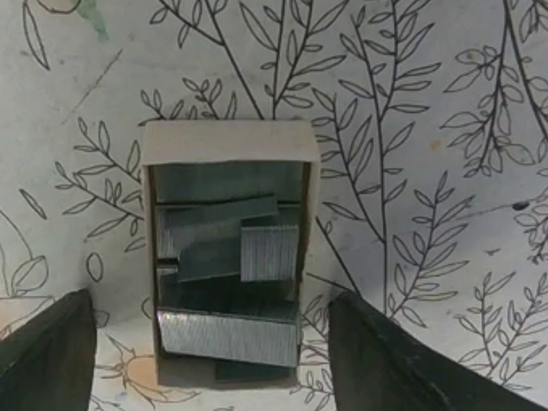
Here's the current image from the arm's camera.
Prompt: From the camera, how far is the spot at (487, 303) (cm)? Format: JSON
Response: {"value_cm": 15.6}

Prompt: What is the Euclidean distance between the small open white tray at pixel (228, 154) and the spot at (435, 232) (cm)? Format: JSON
Response: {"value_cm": 5.0}

Prompt: I need to know: is the small open white tray at pixel (228, 154) nearer the camera than the spot at (319, 317) is? Format: JSON
Response: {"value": true}

Prompt: Is the spot at (492, 275) at a shallower depth than the spot at (214, 246)? Format: JSON
Response: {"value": false}

